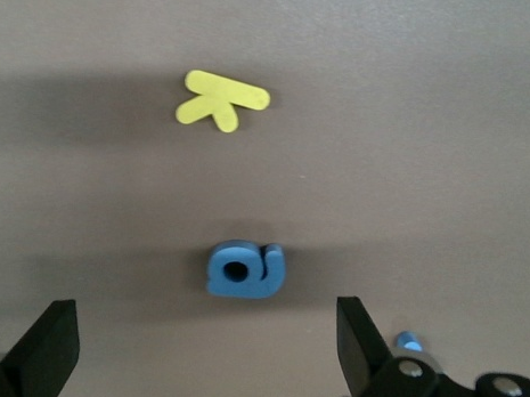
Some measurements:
How should I move — left/right, up/down — so the gripper aims at the blue letter at <246, 269> (cm)?
Answer:
Right 1.6 centimeters, then up 0.2 centimeters
Along the approach direction, how far must the gripper still advance to reach the blue letter at <246, 269> (cm)?
Answer:
About 3.2 centimeters
How far do you have to raise or lower the gripper, in its own frame, to point straight at the yellow letter at <221, 99> (cm)?
Answer:
Up 7.7 centimeters
